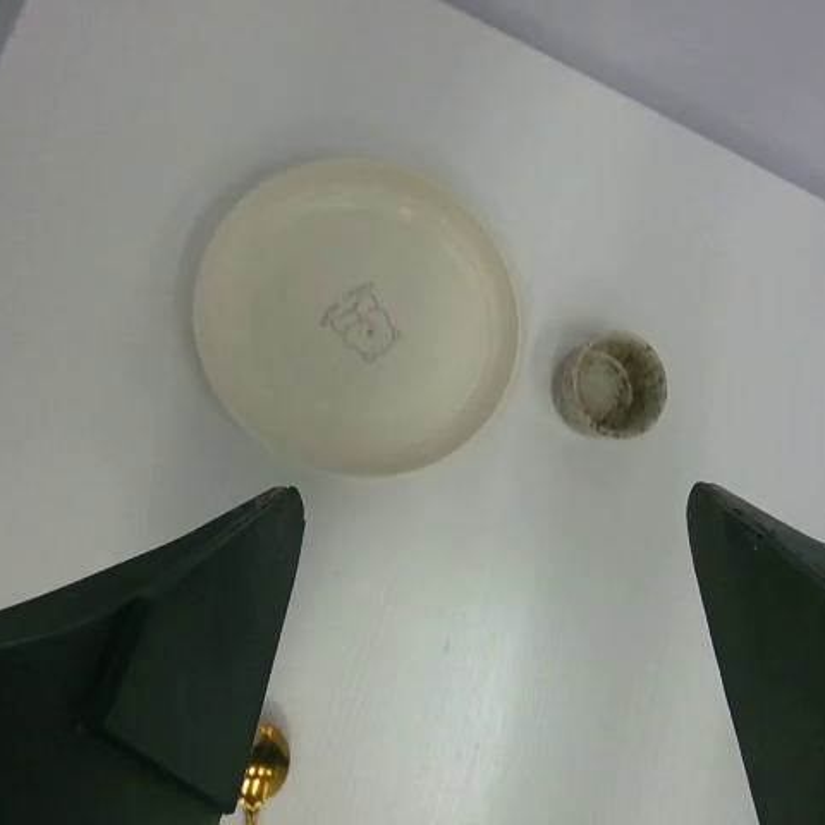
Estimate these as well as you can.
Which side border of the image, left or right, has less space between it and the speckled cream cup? right
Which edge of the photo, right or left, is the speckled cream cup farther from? left
